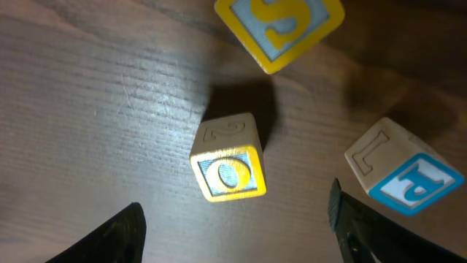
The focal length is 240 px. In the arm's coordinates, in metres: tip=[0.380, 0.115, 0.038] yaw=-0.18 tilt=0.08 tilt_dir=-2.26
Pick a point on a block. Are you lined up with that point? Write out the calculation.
Block: at (407, 176)
Where the gripper would land: (232, 189)
Gap right in the picture ≈ 0.075 m
Gap up in the picture ≈ 0.011 m
Picture right, in the arm's axes = (cos(yaw), sin(yaw)) = (cos(-0.18), sin(-0.18)) = (0.984, -0.179)
Picture up, in the arm's axes = (-sin(yaw), cos(yaw)) = (0.179, 0.984)
Move = gap right × picture right + gap up × picture up = 0.075 × (0.984, -0.179) + 0.011 × (0.179, 0.984) = (0.076, -0.003) m
New position = tip + move = (0.380, 0.115) + (0.076, -0.003) = (0.456, 0.112) m
Length of the move = √(0.076² + (-0.003)²) = 0.076 m
Lined up (within 0.02 m)? 0.076 ≥ 0.02, so no
